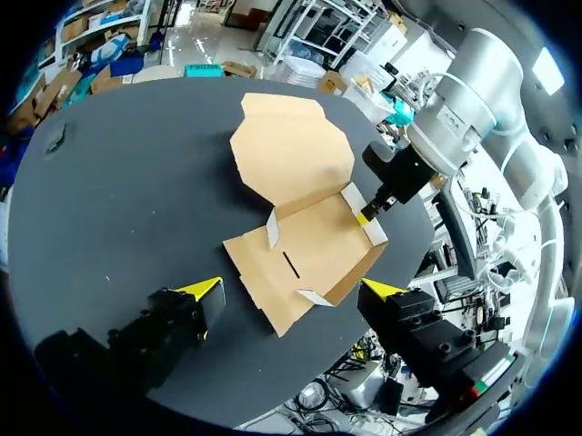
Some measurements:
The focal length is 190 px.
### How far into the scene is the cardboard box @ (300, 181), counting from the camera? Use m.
roughly 0.274 m

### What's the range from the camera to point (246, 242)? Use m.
roughly 0.251 m

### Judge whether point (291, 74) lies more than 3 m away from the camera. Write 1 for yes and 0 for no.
0

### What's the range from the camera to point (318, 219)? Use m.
roughly 0.329 m

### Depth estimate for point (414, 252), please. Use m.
roughly 0.449 m

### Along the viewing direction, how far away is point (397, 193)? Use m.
roughly 0.258 m

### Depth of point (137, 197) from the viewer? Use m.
roughly 0.200 m

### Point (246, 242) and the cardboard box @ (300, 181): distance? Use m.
roughly 0.114 m

